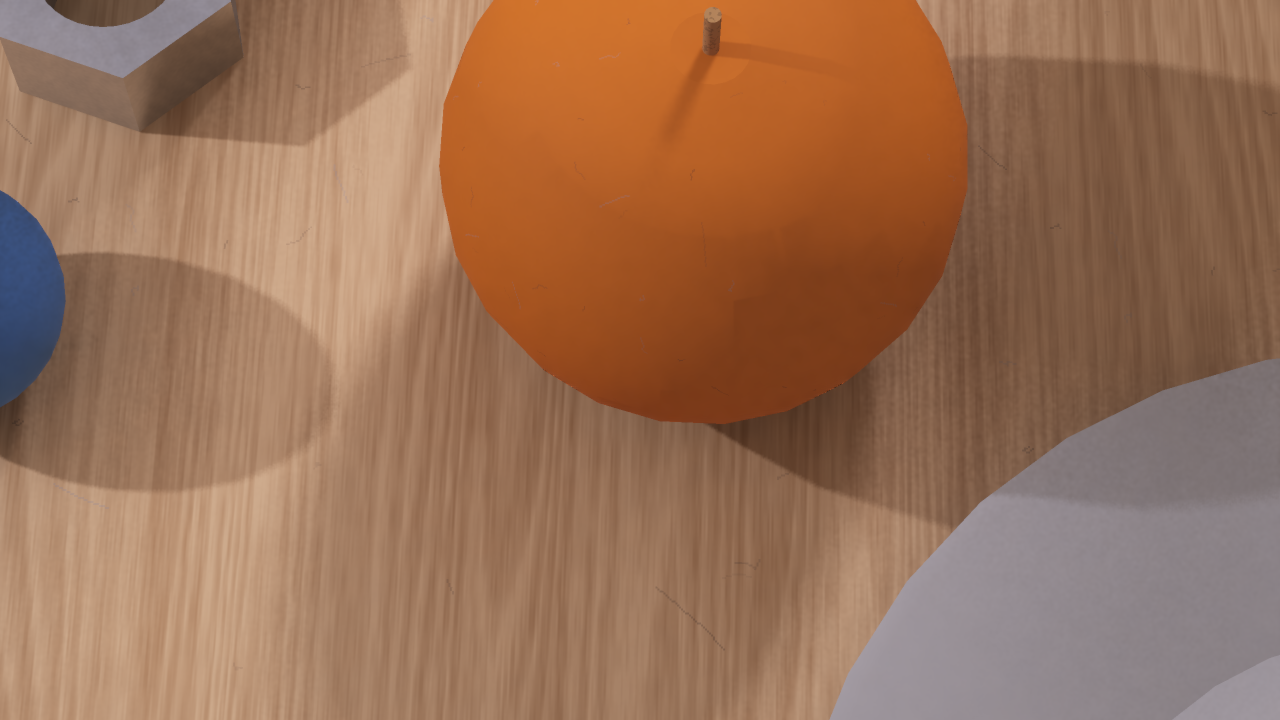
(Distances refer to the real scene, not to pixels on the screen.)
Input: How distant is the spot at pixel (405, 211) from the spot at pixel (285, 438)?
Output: 1.8 inches.
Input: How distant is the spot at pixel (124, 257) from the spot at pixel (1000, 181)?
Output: 5.8 inches.
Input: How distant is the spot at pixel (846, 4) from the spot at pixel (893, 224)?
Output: 1.3 inches.
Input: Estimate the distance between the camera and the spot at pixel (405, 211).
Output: 21.0 inches.
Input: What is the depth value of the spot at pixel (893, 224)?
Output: 18.4 inches.
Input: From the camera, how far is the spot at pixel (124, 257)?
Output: 20.8 inches.
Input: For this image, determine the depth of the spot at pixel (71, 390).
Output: 20.5 inches.
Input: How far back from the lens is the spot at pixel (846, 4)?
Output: 18.4 inches.
